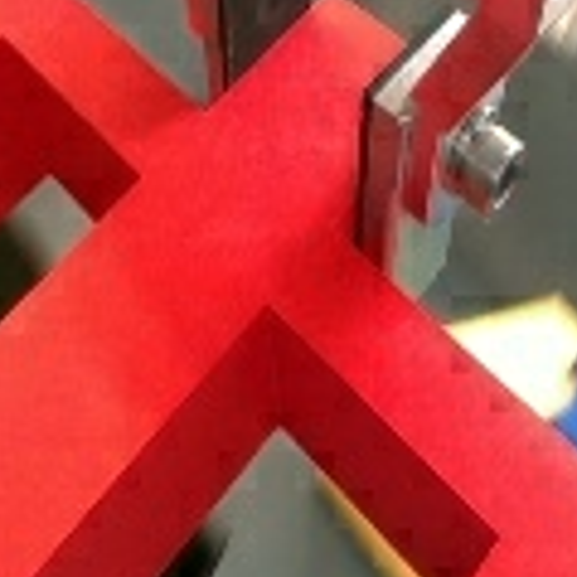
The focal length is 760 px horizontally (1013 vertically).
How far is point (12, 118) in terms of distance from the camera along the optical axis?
0.161m

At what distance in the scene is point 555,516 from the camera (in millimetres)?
99

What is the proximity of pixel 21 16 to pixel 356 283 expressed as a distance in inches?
3.19

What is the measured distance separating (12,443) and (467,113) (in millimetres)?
74

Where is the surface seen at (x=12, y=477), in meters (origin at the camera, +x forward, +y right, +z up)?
(0.105, -0.039, -0.020)

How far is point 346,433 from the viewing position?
0.118m

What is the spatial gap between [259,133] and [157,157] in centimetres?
1.8

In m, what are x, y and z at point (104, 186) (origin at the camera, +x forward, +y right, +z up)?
(0.145, -0.035, 0.014)

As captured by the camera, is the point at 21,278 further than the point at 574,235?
No

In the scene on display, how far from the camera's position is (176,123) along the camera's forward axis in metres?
0.136

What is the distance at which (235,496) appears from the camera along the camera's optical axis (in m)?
0.293

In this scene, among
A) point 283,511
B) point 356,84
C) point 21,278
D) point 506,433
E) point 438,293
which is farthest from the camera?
point 438,293

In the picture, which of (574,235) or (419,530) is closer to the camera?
(419,530)

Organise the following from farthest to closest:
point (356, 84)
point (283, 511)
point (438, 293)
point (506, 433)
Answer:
point (438, 293) > point (283, 511) > point (356, 84) > point (506, 433)

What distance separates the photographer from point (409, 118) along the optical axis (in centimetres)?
11.2

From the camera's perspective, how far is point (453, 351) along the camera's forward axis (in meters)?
0.112

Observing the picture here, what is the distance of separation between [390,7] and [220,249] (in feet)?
1.822

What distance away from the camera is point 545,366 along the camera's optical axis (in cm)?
40.3

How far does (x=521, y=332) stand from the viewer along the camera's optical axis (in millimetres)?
415

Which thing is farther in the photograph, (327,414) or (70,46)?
(70,46)

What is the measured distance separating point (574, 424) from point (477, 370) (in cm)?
19.6

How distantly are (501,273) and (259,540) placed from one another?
0.358 m

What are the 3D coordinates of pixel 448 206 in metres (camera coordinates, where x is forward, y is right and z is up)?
(0.125, 0.026, 0.010)
